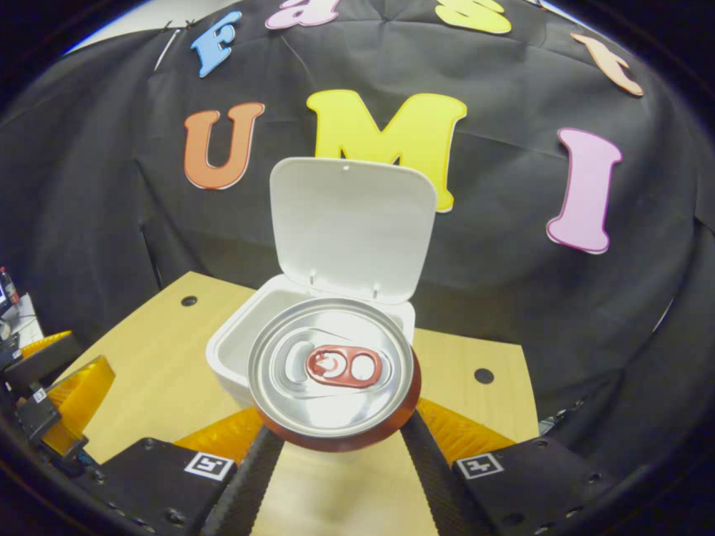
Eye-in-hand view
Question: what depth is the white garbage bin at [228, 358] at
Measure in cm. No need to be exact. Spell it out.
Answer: Twenty-five centimetres

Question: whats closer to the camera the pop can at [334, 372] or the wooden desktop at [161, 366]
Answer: The pop can

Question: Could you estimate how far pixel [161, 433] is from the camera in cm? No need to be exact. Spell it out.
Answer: Thirty-one centimetres

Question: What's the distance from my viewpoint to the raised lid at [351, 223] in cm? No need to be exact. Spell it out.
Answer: Thirty centimetres

